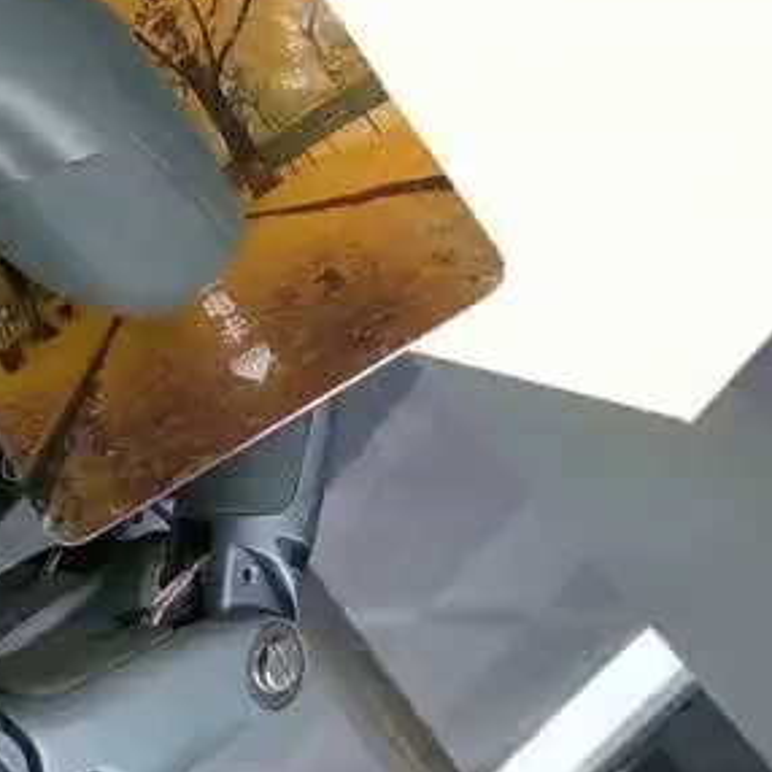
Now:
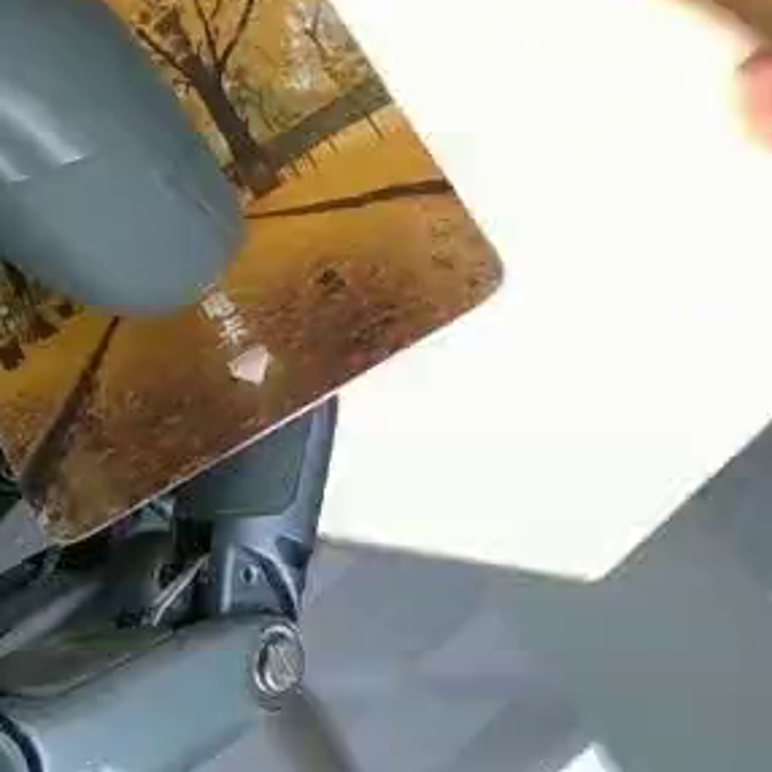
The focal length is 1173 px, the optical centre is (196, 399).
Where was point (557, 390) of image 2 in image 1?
[673, 206]
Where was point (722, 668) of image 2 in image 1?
[768, 540]
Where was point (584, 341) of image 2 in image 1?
[701, 152]
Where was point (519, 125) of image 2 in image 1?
out of view
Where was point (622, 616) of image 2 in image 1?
[664, 502]
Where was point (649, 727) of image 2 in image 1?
[702, 604]
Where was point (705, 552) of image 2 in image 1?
[741, 431]
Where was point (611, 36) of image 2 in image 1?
out of view
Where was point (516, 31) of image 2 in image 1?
out of view
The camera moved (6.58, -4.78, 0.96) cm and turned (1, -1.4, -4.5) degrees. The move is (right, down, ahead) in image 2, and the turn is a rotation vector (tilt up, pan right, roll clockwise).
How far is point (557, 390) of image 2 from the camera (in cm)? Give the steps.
Match in image 1: (673, 206)
Lens distortion: small
Corrected for the turn = (673, 206) rotated by (-1, 1.4, 4.5) degrees = (719, 264)
Shift in x = 719 - 557 = 162 px
Pixels from centre = 719 - 196 = 523 px
Depth = (focal length · move right - pixels from centre · move ahead) / shift = (1173 · 6.58 - 523 · 0.96) / 162 = (7718.34 - 502.08) / 162 = 7216.26 / 162 = 44.5 cm
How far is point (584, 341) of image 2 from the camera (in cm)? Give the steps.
Match in image 1: (701, 152)
Lens distortion: small
Corrected for the turn = (701, 152) rotated by (-1, 1.4, 4.5) degrees = (751, 212)
Shift in x = 751 - 584 = 167 px
Pixels from centre = 751 - 196 = 555 px
Depth = (focal length · move right - pixels from centre · move ahead) / shift = (1173 · 6.58 - 555 · 0.96) / 167 = (7718.34 - 532.8) / 167 = 7185.54 / 167 = 43.0 cm
